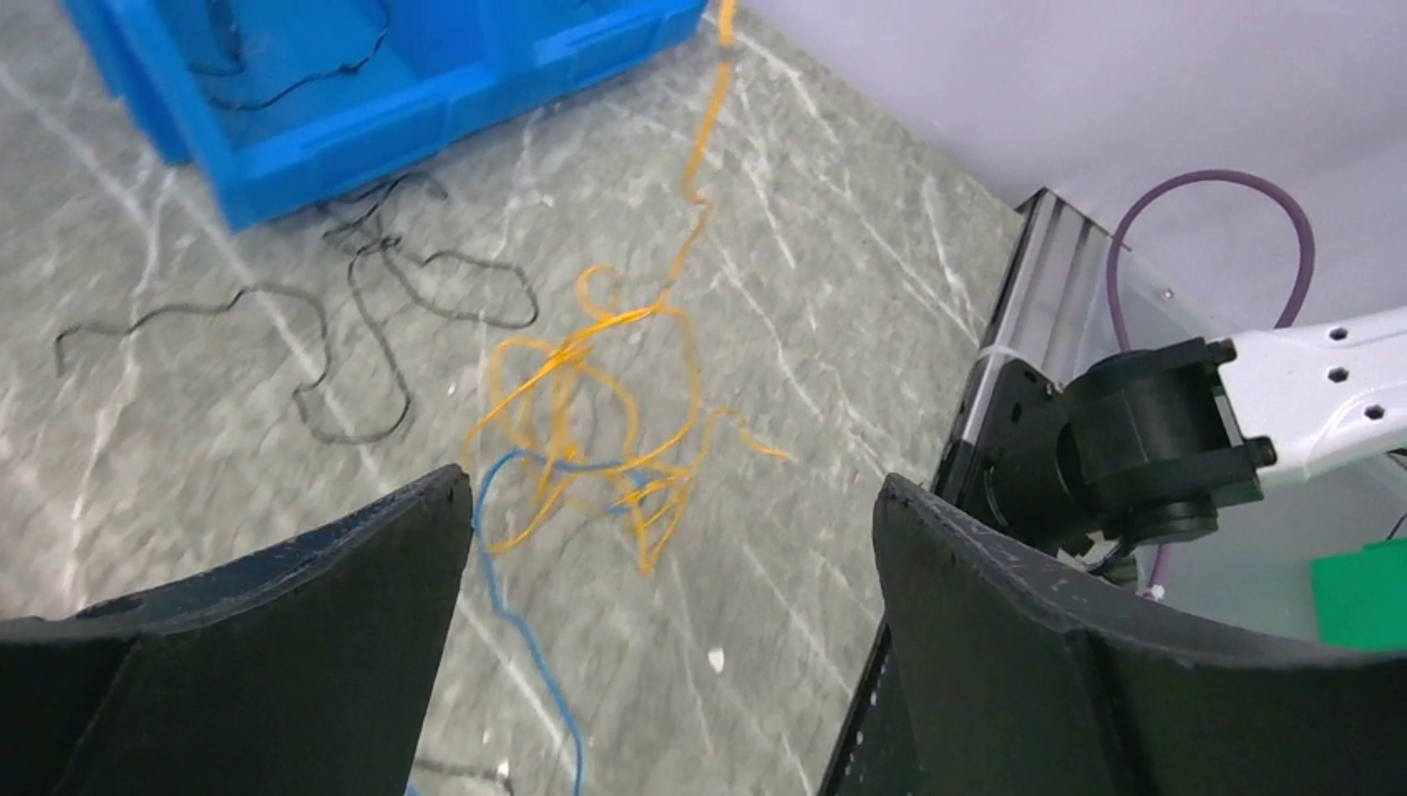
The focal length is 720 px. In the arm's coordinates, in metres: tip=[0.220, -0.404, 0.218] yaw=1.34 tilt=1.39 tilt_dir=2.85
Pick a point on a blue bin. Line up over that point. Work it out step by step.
Blue bin: at (447, 45)
Going straight down, the gripper lands at: (524, 641)
Error right in the picture ≈ -0.087 m
Error up in the picture ≈ 0.282 m
Picture right, in the arm's axes = (cos(yaw), sin(yaw)) = (cos(1.34), sin(1.34)) = (0.229, 0.973)
Picture up, in the arm's axes = (-sin(yaw), cos(yaw)) = (-0.973, 0.229)
Move = error right × picture right + error up × picture up = -0.087 × (0.229, 0.973) + 0.282 × (-0.973, 0.229) = (-0.294, -0.020) m
Goal = tip + move = (0.220, -0.404) + (-0.294, -0.020) = (-0.074, -0.424) m
Length of the move = √((-0.294)² + (-0.020)²) = 0.295 m
Lined up to begin with (within 0.02 m)? 0.295 ≥ 0.02, so no
